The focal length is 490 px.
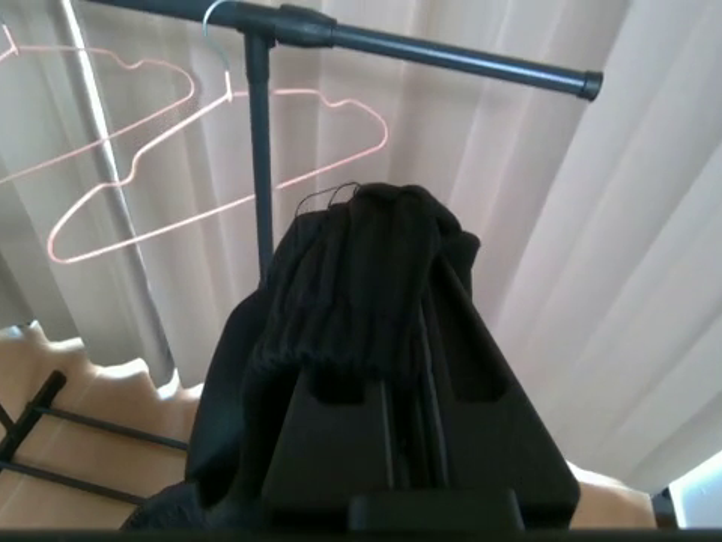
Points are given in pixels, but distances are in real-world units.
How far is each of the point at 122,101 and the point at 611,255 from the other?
87.8 centimetres

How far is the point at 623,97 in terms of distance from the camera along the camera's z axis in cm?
65.4

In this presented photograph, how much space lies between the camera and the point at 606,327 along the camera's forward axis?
963 millimetres

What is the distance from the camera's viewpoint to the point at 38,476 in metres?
1.236

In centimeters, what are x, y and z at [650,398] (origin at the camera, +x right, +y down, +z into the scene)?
(63.9, 28.1, 108.8)

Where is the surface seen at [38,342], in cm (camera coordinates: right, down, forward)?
(-102.0, 22.6, 152.2)

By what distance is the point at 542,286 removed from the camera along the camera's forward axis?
0.923 meters

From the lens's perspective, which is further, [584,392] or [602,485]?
[602,485]

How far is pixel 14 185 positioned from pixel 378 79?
0.813 m

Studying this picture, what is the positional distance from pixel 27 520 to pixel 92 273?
0.616 m

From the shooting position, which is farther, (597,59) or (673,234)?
(673,234)

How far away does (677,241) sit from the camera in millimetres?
794

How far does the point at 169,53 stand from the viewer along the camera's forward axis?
0.755m

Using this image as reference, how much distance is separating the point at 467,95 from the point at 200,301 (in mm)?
815

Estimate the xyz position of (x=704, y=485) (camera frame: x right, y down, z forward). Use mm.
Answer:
(846, 528, 1211)

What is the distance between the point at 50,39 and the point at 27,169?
311 millimetres

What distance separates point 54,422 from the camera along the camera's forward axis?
1.346m

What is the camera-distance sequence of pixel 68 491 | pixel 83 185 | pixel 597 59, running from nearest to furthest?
1. pixel 597 59
2. pixel 83 185
3. pixel 68 491

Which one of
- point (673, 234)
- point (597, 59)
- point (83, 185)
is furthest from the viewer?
point (83, 185)

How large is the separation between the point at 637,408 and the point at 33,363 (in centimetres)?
166.5

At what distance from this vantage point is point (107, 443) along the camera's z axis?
132.2 centimetres

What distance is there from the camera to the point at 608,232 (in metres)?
0.809

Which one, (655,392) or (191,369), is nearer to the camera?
(655,392)
